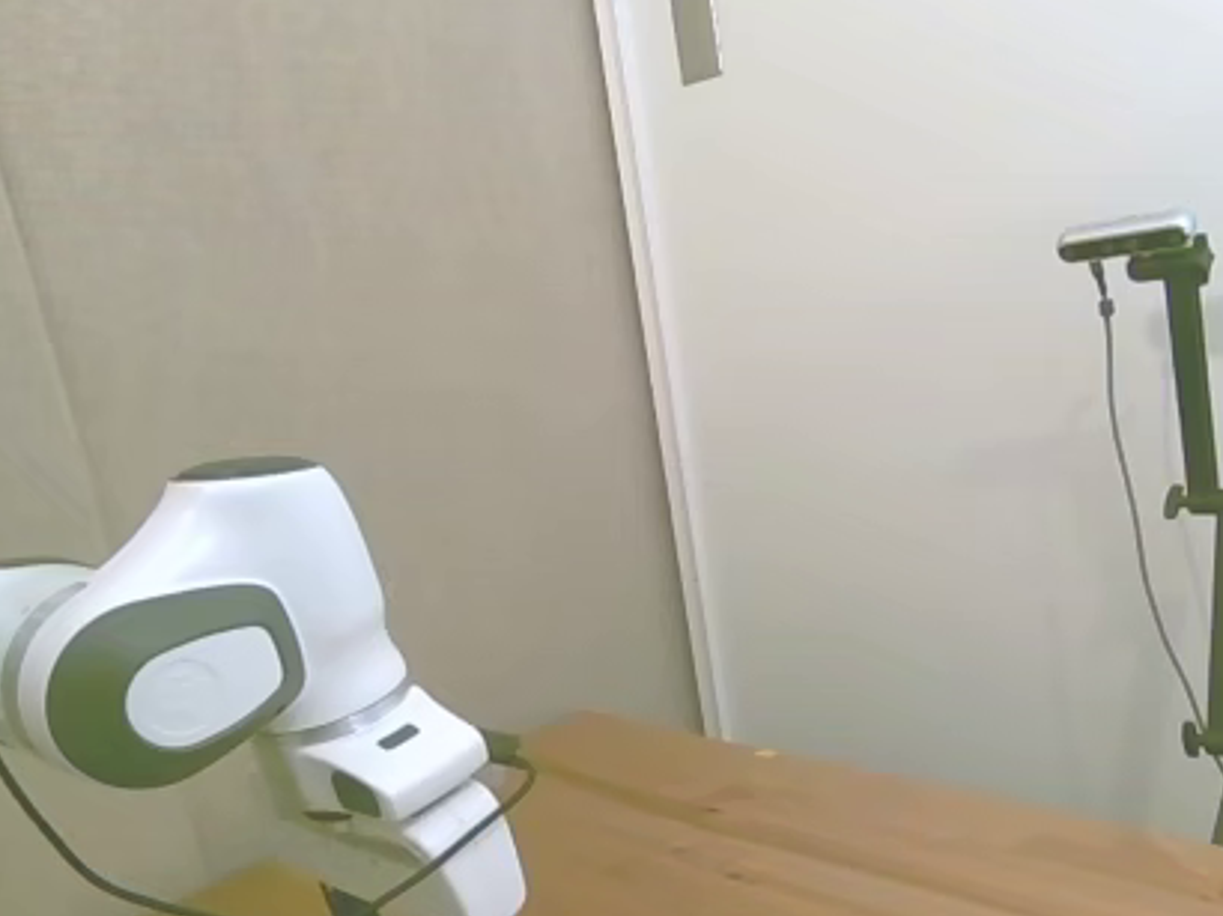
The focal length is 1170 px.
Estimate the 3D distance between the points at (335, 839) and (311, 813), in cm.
3.4
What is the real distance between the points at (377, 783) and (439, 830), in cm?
3.9
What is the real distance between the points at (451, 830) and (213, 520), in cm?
18.9
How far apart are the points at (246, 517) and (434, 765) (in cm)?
15.0
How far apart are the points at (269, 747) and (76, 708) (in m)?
0.117
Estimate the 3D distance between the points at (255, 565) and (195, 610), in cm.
4.0
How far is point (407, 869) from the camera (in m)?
0.619
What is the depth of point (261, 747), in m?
0.607
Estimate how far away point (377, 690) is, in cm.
60.6
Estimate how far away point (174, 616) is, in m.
0.515
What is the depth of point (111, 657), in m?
0.498
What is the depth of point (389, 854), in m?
0.626
